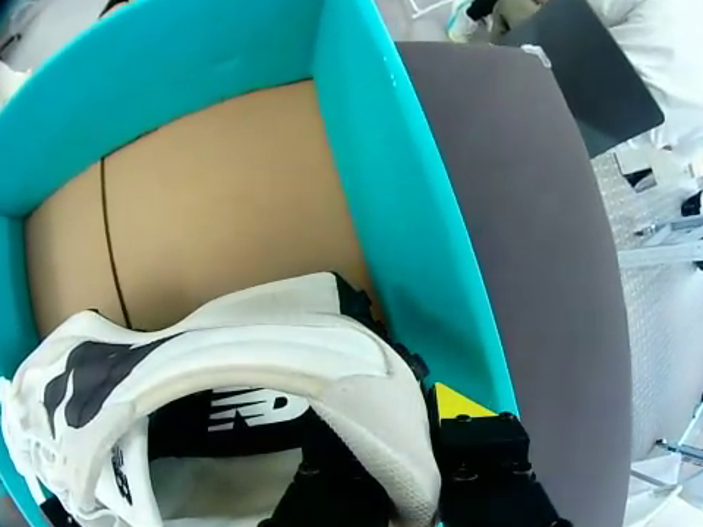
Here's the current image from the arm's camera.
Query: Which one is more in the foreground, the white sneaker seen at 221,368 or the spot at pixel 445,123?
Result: Going with the white sneaker seen at 221,368.
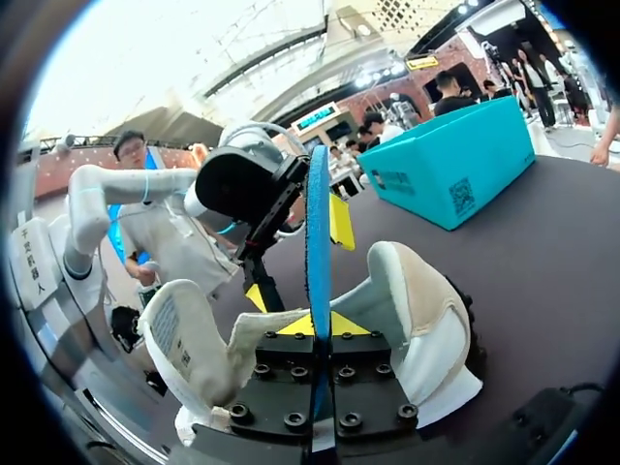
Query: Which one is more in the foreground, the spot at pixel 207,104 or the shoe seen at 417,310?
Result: Going with the shoe seen at 417,310.
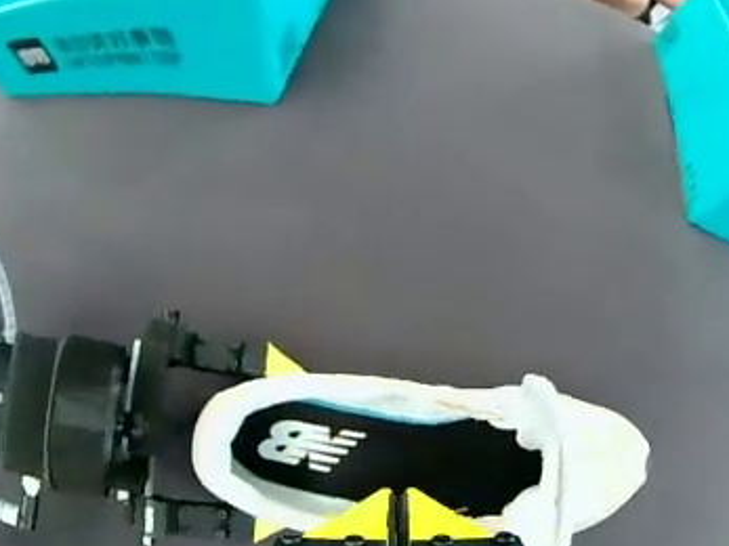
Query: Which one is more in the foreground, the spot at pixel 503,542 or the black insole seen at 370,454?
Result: Going with the spot at pixel 503,542.
